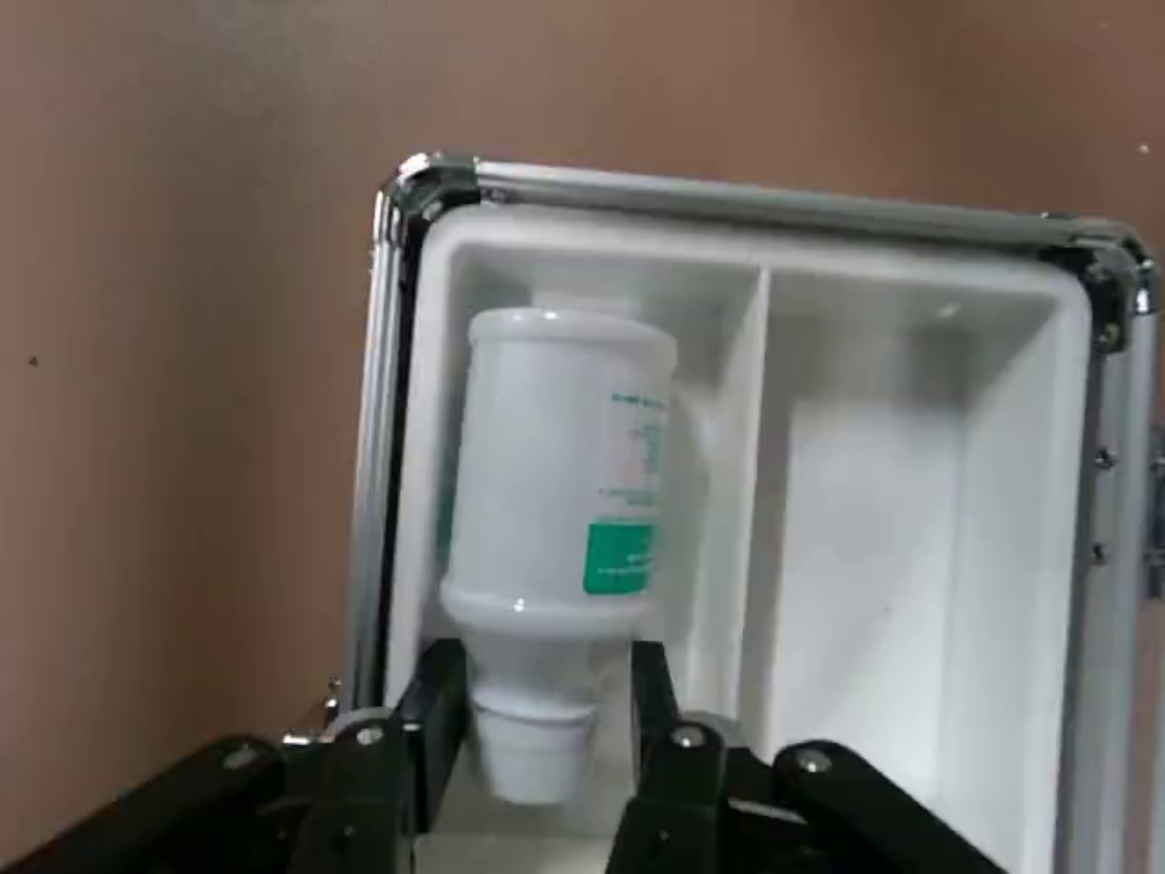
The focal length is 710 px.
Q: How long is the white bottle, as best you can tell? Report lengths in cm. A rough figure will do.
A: 10 centimeters
